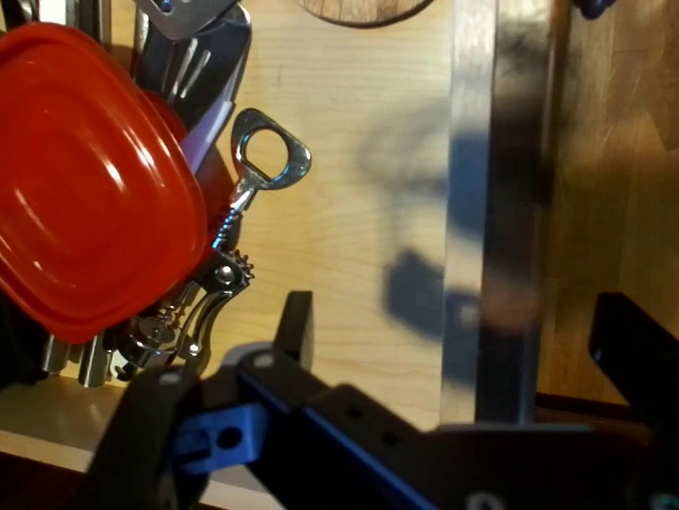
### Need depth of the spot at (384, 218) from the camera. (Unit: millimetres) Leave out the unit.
289

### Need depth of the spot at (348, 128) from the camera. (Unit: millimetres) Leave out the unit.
283

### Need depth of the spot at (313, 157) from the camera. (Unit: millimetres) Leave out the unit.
294

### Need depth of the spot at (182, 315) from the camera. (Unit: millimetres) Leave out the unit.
334

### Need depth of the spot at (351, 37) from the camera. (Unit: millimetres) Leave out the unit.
270

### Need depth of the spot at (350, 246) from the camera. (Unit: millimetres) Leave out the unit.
300

